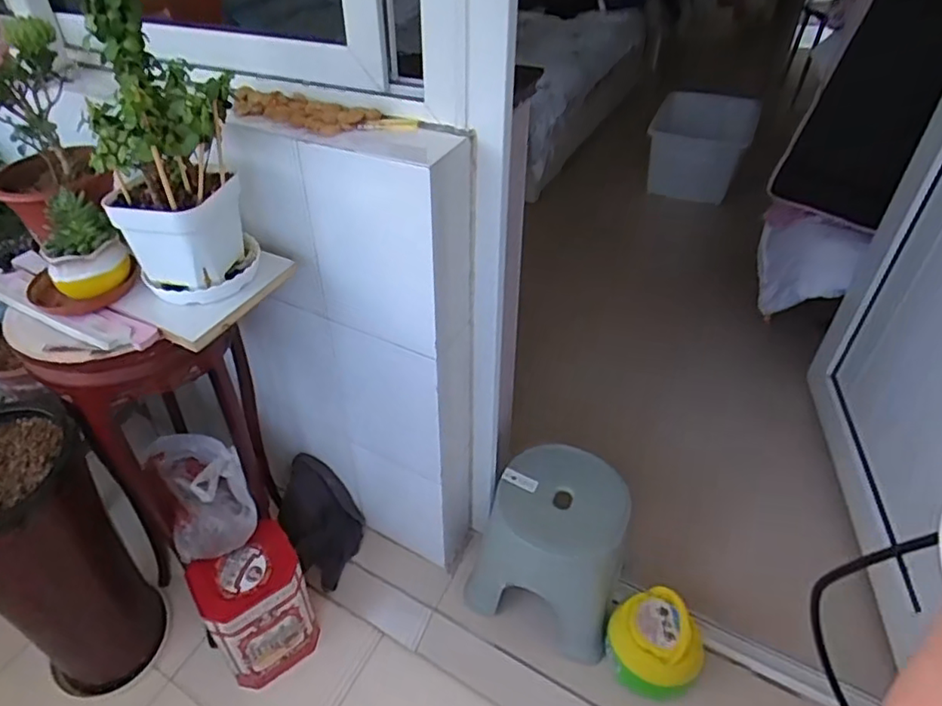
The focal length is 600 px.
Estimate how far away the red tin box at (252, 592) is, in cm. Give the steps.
Edge pixels: (198, 560), (271, 682)
Actual span ≈ 26.0 cm
Span in pixels = √((271 − 198)² + (682 − 560)²) = 142 px
Depth = focal length × actual span / span in pixels = 600 × 26.0 / 142 = 109.9 cm
